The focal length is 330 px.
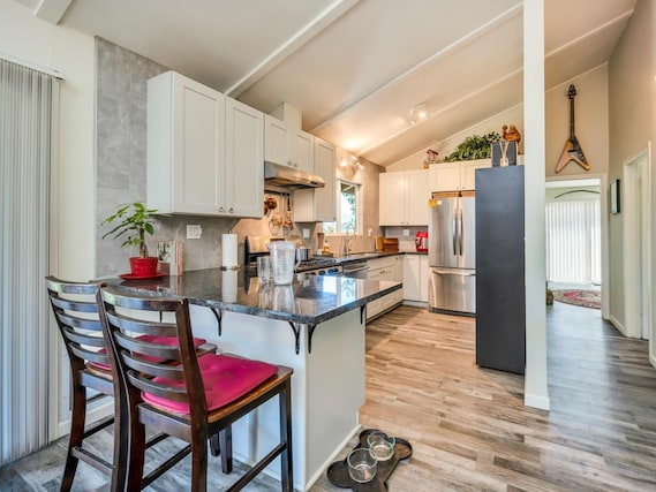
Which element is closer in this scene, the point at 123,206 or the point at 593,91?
the point at 123,206

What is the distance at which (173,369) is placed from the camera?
39.7 inches

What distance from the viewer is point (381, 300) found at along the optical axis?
14.6ft

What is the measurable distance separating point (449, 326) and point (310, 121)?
9.96 feet

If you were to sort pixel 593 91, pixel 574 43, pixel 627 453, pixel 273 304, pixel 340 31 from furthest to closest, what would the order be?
pixel 593 91, pixel 574 43, pixel 340 31, pixel 627 453, pixel 273 304

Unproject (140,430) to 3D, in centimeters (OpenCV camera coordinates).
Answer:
(-69, 68, 124)

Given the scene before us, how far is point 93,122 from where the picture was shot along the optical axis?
213cm

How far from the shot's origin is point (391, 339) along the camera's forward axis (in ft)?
11.8

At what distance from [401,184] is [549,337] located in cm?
305

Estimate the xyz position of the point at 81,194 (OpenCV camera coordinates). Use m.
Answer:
(-1.52, -0.32, 2.08)

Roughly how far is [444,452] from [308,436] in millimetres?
786

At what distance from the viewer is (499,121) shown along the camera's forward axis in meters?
5.01

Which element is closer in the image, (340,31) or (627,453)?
(627,453)

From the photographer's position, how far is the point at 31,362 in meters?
1.85

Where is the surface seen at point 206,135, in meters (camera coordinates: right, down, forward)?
(-0.89, -0.82, 2.46)

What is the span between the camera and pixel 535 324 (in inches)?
84.7

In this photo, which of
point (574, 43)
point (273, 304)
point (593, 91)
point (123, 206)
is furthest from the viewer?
point (593, 91)

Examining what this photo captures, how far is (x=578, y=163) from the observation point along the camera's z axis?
4.40 meters

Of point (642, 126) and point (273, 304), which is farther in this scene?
point (642, 126)

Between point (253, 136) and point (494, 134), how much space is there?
12.7 ft

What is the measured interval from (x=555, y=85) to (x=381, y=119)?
107 inches

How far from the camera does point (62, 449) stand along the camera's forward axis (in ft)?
6.18

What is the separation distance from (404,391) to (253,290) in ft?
4.87
